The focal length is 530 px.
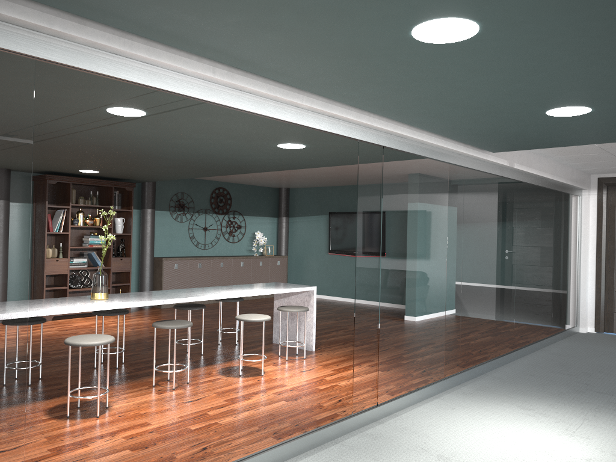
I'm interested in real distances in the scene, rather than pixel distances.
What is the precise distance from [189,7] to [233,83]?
712 mm

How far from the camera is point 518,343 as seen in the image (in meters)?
5.67

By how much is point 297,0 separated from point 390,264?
231 cm

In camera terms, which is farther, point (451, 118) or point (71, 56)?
point (451, 118)

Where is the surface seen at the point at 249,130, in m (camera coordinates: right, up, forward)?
(-0.44, 0.76, 4.04)

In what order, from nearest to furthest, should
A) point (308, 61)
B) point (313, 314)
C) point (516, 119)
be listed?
1. point (308, 61)
2. point (516, 119)
3. point (313, 314)

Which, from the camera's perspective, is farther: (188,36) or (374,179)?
(374,179)

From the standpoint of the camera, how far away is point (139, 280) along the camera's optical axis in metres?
8.69

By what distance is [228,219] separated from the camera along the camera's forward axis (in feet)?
33.5

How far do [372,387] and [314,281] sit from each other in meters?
7.11

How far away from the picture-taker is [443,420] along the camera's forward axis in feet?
12.1

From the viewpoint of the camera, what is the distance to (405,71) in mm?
2509

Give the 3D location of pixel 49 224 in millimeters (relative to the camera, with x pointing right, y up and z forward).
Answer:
(-3541, 95, 7312)

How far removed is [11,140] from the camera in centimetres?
190

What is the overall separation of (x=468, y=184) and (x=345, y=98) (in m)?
2.10

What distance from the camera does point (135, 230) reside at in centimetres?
875

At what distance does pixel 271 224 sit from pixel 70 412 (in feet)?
25.0

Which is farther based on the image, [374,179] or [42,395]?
[42,395]

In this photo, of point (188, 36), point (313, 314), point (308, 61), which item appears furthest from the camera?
point (313, 314)

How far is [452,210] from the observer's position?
14.7 feet

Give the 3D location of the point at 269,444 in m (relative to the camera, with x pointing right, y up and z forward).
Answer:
(-0.23, -1.27, 3.18)

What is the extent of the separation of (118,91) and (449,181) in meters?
2.69

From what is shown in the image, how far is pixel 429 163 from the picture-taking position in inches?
164
